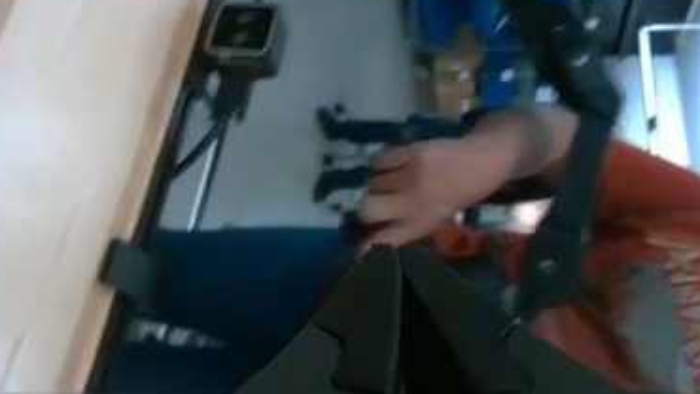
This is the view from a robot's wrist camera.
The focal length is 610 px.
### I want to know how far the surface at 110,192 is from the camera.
321 mm

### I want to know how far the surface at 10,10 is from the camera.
250 mm

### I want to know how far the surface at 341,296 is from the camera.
83 mm

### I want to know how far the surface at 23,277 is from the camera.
268 mm

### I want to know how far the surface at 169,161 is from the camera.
374 mm

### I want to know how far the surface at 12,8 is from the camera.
251 mm

